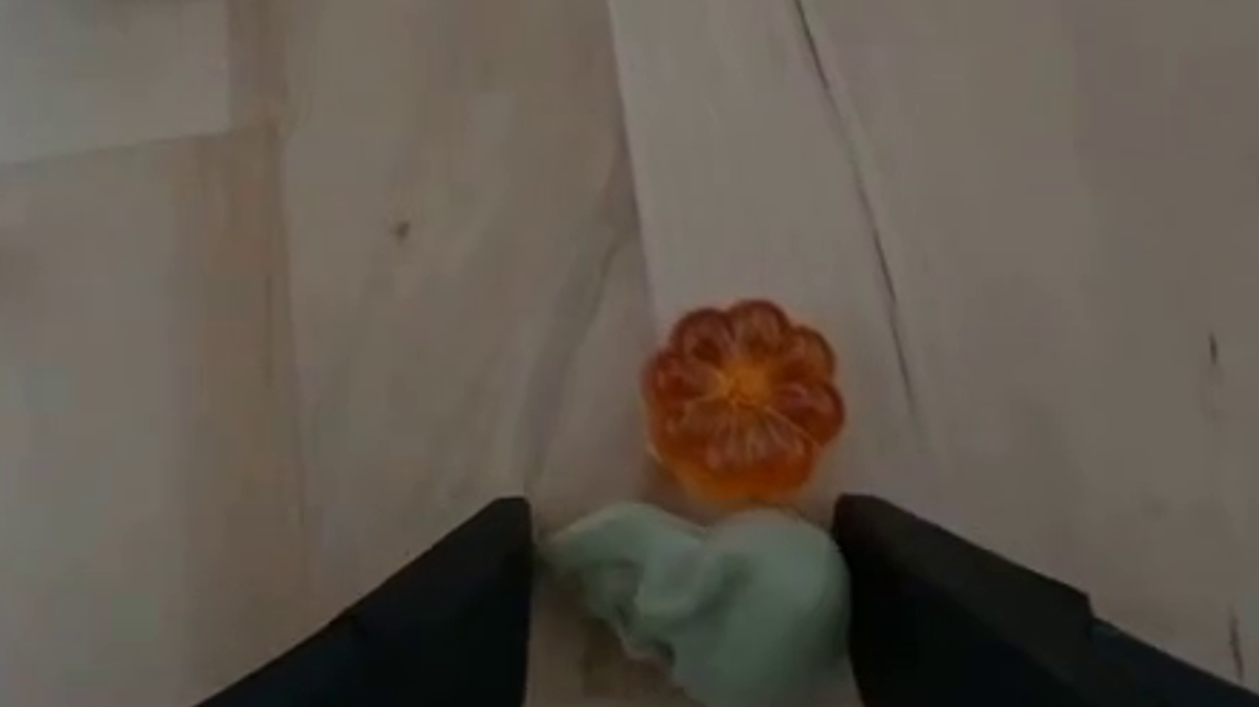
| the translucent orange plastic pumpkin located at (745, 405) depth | 106 mm |
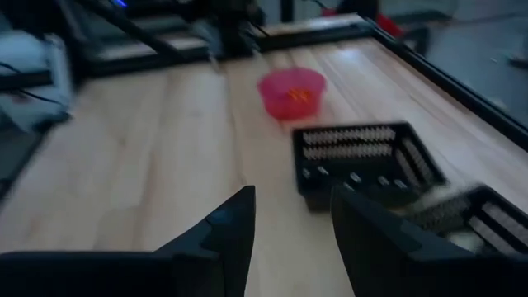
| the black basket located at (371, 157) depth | 369 mm |
